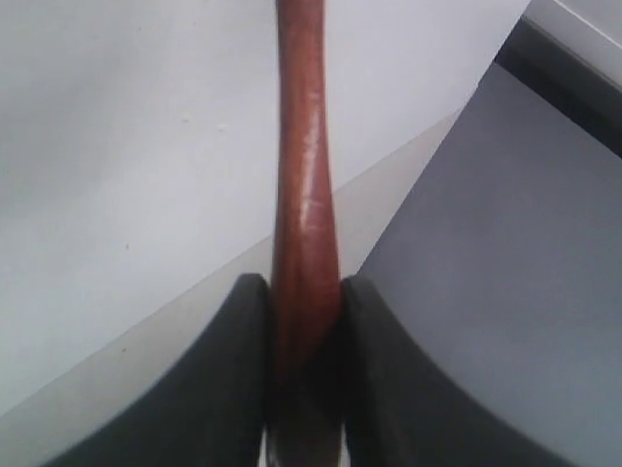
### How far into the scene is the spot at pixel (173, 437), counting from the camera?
6.8 cm.

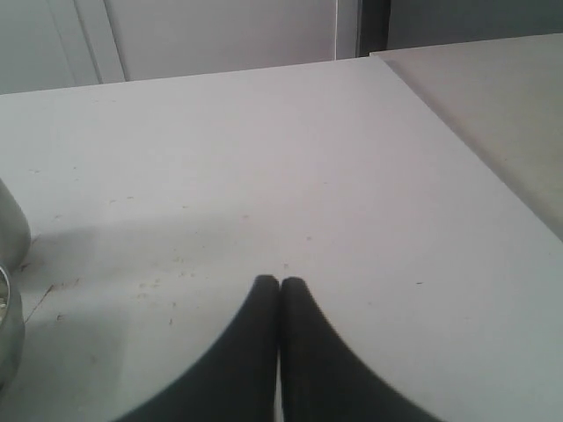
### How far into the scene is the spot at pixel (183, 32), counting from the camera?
104.1 cm.

